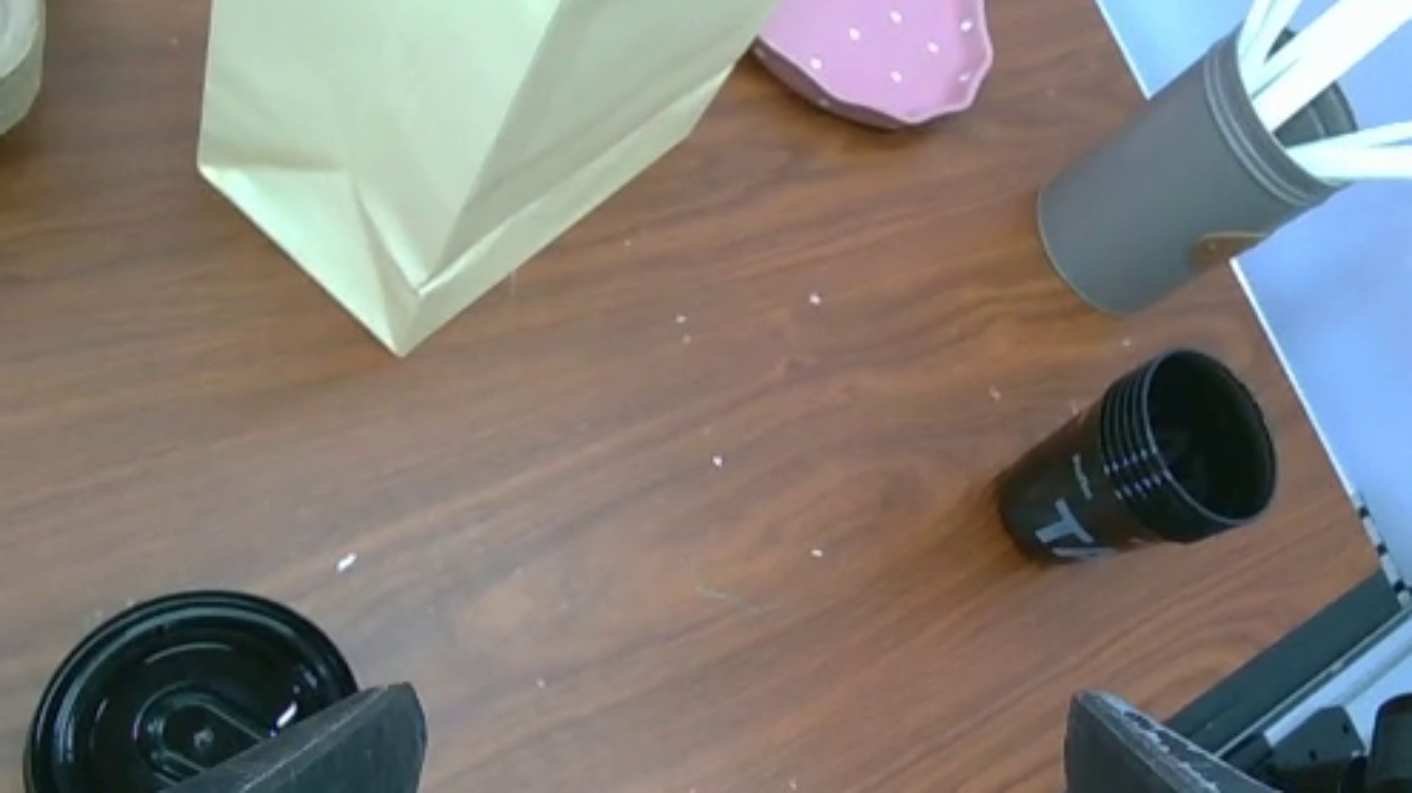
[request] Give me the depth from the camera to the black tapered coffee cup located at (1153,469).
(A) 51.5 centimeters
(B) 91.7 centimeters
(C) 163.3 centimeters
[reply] (A) 51.5 centimeters
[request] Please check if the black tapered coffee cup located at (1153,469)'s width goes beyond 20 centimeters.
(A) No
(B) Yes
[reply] (A) No
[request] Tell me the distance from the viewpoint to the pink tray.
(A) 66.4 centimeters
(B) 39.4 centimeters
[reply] (A) 66.4 centimeters
